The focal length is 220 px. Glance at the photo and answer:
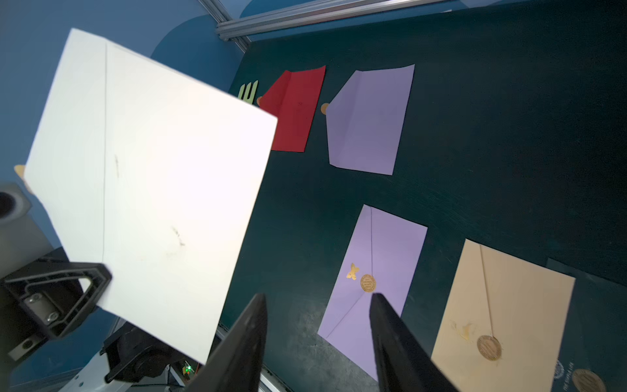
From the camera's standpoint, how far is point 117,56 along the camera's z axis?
0.481 feet

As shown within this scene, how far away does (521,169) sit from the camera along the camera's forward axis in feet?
1.047

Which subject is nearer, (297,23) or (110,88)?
(110,88)

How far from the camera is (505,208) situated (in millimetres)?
314

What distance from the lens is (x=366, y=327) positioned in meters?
0.345

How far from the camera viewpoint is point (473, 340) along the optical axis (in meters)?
0.287

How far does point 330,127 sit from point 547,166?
355mm

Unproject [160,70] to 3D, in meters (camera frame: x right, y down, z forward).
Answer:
(-0.099, -0.067, 0.141)

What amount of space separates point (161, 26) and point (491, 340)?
897mm

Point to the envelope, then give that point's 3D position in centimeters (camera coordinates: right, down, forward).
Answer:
(152, 170), at (-11.8, -0.9, 16.0)

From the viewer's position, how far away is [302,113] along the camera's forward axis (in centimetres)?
54.8

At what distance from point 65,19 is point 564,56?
0.915 m

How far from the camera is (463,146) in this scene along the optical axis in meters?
0.363

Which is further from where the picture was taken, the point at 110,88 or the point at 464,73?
the point at 464,73

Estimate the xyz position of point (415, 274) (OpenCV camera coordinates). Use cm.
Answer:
(15.6, 13.1, 33.8)

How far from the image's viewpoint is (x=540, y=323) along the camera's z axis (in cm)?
26.5
